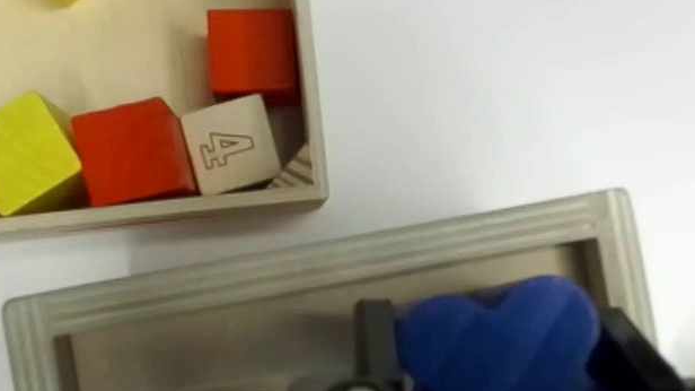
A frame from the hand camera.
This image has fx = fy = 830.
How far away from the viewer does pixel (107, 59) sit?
roughly 31.6 centimetres

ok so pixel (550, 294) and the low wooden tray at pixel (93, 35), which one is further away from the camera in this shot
the low wooden tray at pixel (93, 35)

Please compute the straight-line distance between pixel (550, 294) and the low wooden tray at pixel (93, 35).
roughly 22.8 centimetres

